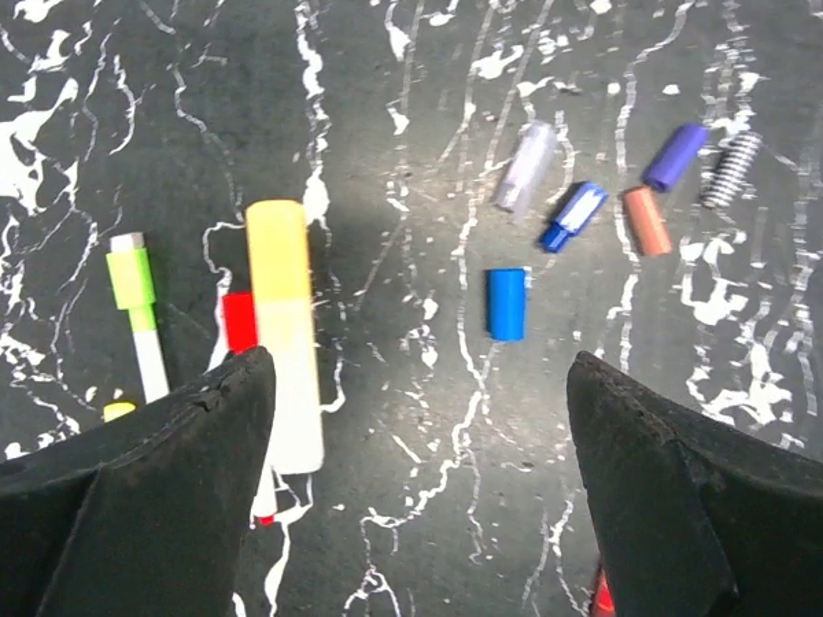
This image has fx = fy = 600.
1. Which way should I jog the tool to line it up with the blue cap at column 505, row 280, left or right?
right
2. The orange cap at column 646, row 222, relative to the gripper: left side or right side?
right
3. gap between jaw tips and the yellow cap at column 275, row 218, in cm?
11.9 cm
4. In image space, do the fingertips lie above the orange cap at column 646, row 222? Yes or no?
no
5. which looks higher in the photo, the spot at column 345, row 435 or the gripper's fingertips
the gripper's fingertips
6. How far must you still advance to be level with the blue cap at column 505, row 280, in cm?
8.6 cm
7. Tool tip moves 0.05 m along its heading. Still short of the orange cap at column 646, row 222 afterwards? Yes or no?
yes
